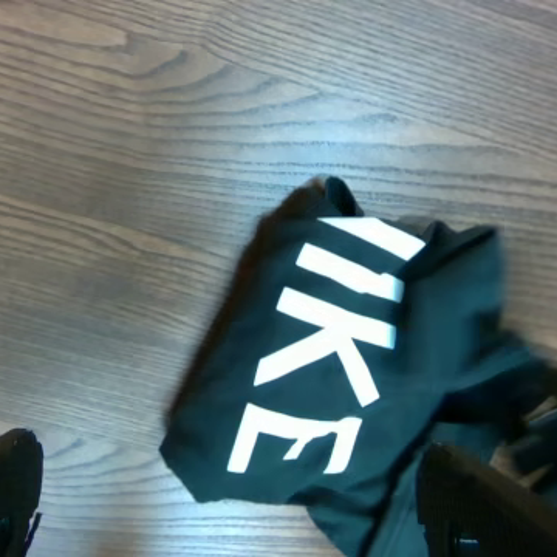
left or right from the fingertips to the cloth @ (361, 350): right
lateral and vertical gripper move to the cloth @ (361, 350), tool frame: 8.4 centimetres right, 11.5 centimetres down
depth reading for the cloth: 33.1 centimetres
